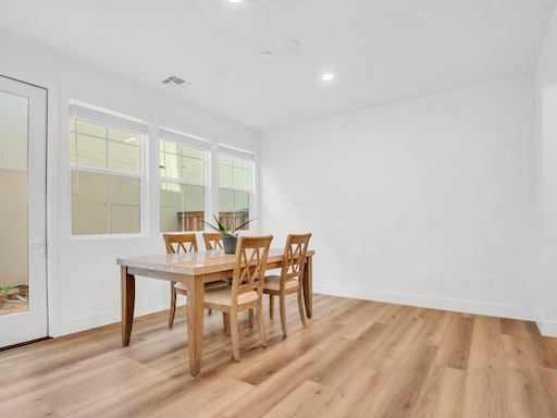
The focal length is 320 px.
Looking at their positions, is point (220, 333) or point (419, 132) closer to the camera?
point (220, 333)

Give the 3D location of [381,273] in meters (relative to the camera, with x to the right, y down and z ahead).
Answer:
(1.39, 0.87, 4.38)

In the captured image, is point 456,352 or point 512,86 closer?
point 456,352

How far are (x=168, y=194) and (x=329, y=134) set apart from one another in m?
2.50

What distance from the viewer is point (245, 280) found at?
2.67 metres

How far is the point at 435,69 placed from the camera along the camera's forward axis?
3373mm

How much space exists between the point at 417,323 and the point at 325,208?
6.82 feet

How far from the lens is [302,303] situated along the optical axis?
3459mm

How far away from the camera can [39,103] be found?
2.99m

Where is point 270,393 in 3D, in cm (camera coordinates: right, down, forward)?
(-5, 114, 201)

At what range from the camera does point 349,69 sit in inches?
133

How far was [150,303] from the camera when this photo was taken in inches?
149

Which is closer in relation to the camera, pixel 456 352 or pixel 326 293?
pixel 456 352

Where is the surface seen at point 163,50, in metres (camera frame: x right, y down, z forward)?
(-1.06, -1.46, 2.98)

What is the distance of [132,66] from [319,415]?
3.45 meters

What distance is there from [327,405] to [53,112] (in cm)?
337

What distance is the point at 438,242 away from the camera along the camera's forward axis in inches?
158

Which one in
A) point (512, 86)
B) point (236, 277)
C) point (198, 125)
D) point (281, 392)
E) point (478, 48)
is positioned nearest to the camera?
point (281, 392)

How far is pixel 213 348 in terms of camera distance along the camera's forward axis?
2709 millimetres

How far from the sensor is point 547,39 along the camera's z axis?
2707 millimetres

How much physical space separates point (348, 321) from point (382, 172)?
6.78 ft

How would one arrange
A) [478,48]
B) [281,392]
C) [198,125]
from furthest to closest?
[198,125], [478,48], [281,392]

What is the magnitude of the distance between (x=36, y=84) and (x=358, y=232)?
4.01 meters
